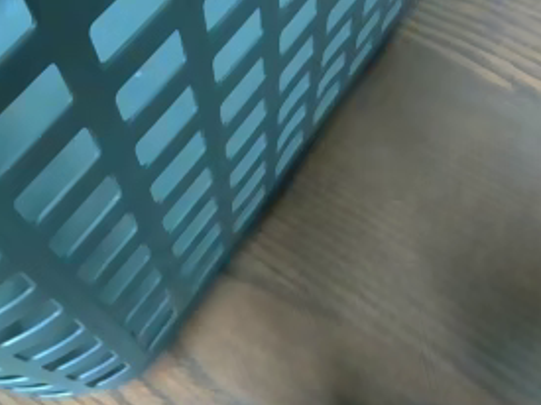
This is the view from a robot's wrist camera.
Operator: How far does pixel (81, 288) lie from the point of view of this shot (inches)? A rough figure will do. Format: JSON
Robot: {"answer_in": 8}
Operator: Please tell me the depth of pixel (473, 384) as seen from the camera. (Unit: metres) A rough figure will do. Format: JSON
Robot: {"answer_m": 0.30}
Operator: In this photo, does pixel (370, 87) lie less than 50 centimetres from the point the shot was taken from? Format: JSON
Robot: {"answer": true}
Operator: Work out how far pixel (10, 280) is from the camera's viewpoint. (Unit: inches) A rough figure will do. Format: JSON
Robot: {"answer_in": 7}
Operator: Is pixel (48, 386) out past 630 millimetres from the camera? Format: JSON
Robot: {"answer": false}
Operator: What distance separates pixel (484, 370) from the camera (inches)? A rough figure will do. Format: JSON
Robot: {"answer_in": 12}
